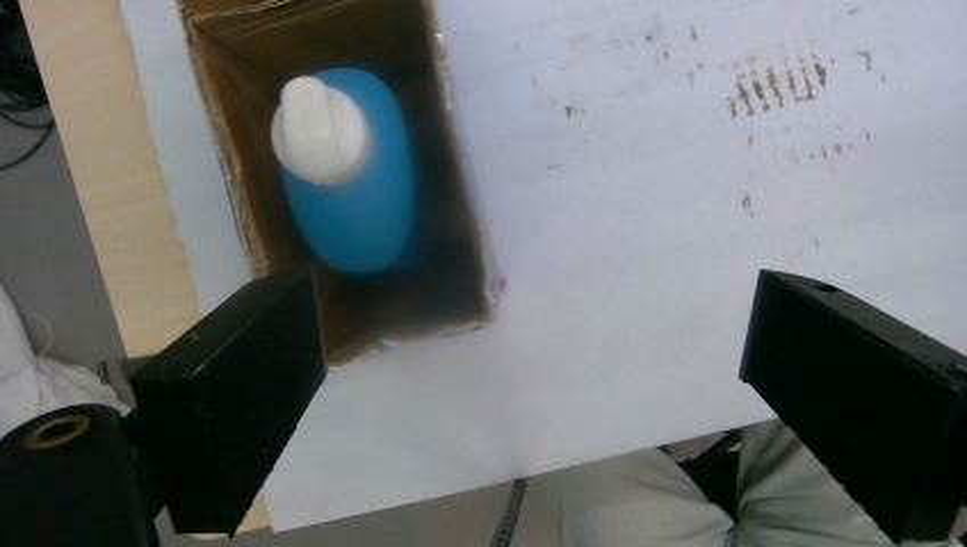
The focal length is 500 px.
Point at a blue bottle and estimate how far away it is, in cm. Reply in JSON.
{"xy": [340, 137], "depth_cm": 16.7}
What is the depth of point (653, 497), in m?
0.510
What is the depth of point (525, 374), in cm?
36.8
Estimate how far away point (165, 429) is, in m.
0.065
